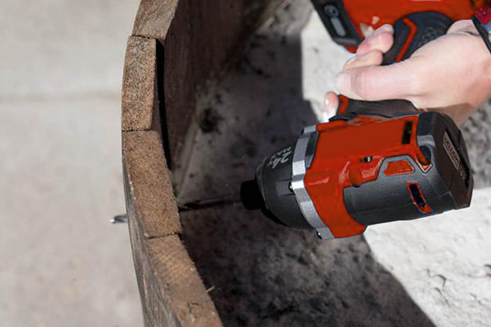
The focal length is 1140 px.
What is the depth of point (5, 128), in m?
1.019
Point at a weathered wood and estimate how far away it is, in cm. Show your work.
Location: (149, 184)
Edges: (136, 132), (163, 235)
Span in pixels = sqrt((163 - 136)^2 + (235 - 132)^2) = 106 px
Physical span: about 6.7 cm
Distance from the camera = focal length * physical span / span in pixels = 1140 * 6.7 / 106 = 72.1 cm
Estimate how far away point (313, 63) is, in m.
1.008
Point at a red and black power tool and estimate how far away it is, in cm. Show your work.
Location: (368, 157)
Edges: (285, 224), (470, 6)
Span in pixels = sqrt((470 - 285)^2 + (224 - 6)^2) = 286 px
Physical span: about 19.1 cm
Distance from the camera = focal length * physical span / span in pixels = 1140 * 19.1 / 286 = 76.1 cm
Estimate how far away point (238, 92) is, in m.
0.989
